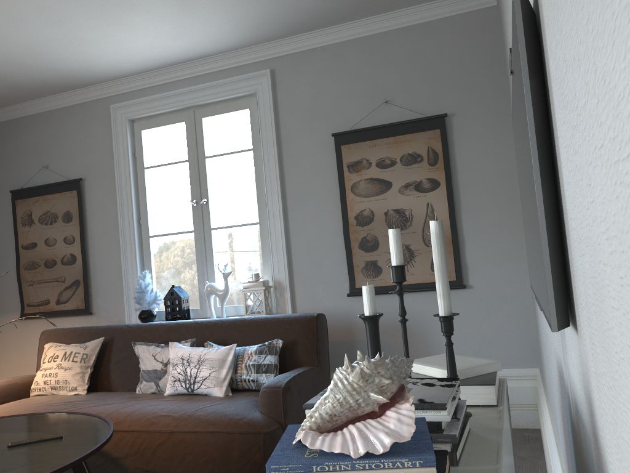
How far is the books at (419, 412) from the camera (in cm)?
106.2
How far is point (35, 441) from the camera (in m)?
2.269
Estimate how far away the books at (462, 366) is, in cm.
142.9
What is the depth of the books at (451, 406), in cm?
105.9
